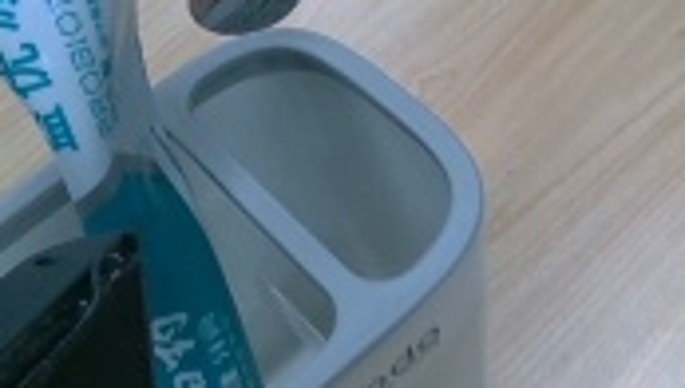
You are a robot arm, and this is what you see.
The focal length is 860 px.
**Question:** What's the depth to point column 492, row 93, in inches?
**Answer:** 12.5 inches.

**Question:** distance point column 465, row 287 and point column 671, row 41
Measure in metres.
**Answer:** 0.195 metres.

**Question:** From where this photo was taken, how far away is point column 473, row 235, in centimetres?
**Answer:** 15.5 centimetres.

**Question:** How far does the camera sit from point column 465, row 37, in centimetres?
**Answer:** 33.4 centimetres.

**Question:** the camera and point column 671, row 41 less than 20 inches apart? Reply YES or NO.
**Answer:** YES.

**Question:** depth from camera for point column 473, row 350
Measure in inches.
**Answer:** 7.8 inches.

